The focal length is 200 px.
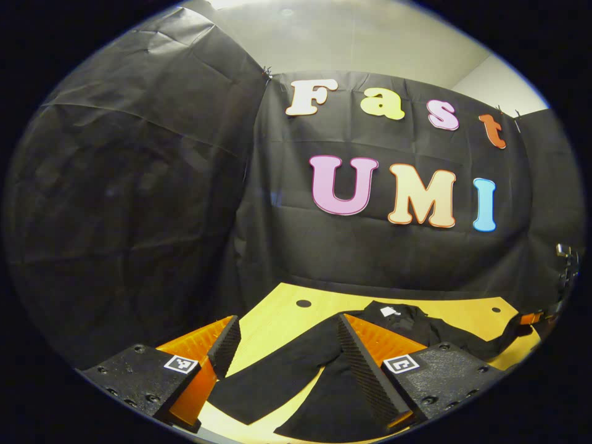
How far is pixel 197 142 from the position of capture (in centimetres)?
57.0

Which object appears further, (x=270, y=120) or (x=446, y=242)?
(x=270, y=120)

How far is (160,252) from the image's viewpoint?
1.528 ft

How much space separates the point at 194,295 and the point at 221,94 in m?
0.922

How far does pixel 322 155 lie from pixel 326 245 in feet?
1.530

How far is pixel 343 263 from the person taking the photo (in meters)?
0.838

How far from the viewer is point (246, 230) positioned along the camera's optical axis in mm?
911

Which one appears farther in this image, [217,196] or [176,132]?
[217,196]

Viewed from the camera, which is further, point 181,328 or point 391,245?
point 391,245

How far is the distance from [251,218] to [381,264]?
649 millimetres

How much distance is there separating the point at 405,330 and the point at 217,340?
1.643ft

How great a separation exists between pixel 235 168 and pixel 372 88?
0.859m

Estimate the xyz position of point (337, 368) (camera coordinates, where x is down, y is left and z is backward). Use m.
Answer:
(0.335, -0.085, -0.282)

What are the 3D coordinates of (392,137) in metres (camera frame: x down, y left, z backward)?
(-0.436, -0.442, -0.737)

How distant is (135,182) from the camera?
0.367 m

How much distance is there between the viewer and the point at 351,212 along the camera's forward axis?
2.690 ft

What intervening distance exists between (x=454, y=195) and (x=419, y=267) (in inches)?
15.62

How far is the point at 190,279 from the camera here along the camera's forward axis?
0.592m

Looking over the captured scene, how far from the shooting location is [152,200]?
430 mm

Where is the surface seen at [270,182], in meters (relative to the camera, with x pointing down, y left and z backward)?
(-0.220, 0.126, -0.941)

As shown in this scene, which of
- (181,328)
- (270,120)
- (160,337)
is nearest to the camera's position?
(160,337)

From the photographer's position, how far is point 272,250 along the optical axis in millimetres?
954

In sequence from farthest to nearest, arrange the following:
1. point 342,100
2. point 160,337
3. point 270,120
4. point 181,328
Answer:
point 270,120, point 342,100, point 181,328, point 160,337
